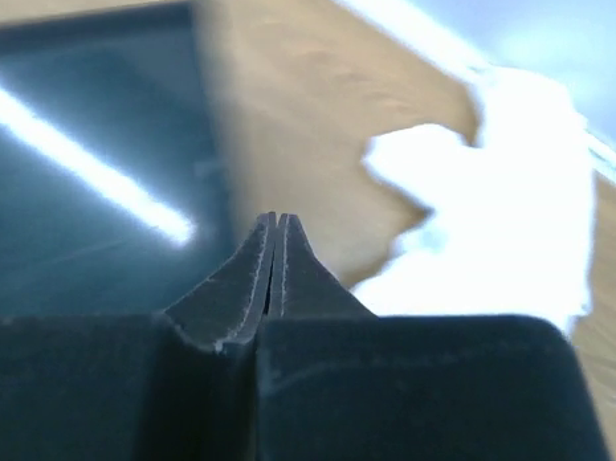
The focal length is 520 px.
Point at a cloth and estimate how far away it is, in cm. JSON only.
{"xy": [501, 247], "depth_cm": 35.9}
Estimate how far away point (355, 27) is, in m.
0.475
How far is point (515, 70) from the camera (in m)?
0.461
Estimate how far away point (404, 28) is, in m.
0.481
